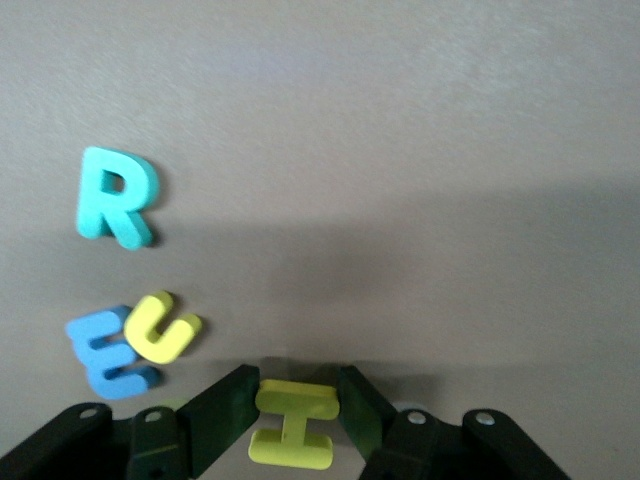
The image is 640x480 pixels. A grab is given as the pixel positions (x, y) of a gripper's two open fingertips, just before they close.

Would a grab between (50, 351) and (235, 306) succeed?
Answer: Yes

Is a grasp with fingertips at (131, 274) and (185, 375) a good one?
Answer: Yes

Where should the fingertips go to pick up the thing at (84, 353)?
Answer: [[115, 275], [172, 405]]

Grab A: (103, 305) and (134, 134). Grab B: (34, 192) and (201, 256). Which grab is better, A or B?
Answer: B

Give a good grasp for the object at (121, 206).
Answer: [[62, 182], [183, 213]]

